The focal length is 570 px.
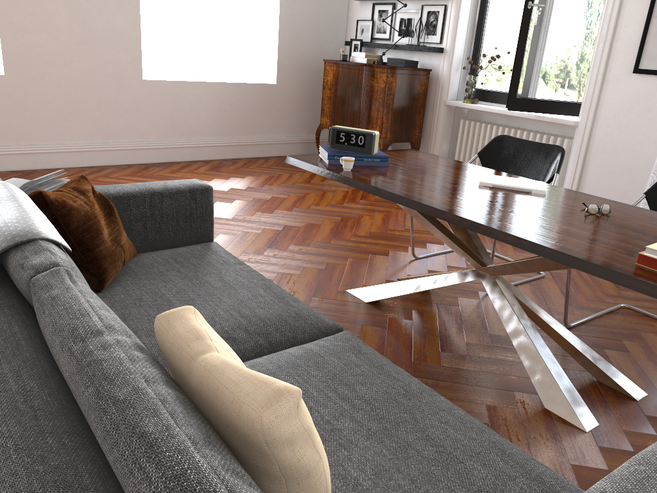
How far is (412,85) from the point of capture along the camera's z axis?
19.9ft

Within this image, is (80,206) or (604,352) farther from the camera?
(604,352)

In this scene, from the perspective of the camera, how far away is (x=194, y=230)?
9.47ft

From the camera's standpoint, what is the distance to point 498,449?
152cm

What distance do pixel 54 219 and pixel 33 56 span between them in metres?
3.98

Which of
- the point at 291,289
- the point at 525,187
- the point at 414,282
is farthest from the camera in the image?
the point at 291,289

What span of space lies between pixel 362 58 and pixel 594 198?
13.9ft

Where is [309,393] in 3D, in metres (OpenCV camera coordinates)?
(-0.06, 0.40, 1.67)

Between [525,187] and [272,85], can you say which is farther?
[272,85]

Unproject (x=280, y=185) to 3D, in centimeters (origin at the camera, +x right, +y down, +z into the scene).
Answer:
(-48, -75, 576)

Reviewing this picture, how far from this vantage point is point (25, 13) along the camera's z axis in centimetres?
514

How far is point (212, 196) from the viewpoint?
2898 mm

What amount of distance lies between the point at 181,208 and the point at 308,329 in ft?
3.57

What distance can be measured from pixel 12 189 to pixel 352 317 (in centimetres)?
172

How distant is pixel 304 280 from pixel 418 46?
3731 mm

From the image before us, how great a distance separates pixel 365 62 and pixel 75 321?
5.79 meters

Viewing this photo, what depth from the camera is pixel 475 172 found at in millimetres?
3173

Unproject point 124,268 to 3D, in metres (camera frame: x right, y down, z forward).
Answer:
(-0.88, 0.04, 2.45)

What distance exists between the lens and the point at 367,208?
5178mm

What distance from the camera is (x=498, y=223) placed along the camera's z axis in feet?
7.30

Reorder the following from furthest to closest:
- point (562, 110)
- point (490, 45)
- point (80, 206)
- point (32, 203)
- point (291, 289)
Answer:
point (490, 45), point (562, 110), point (291, 289), point (80, 206), point (32, 203)

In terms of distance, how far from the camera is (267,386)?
3.07 ft

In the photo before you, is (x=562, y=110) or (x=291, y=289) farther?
(x=562, y=110)
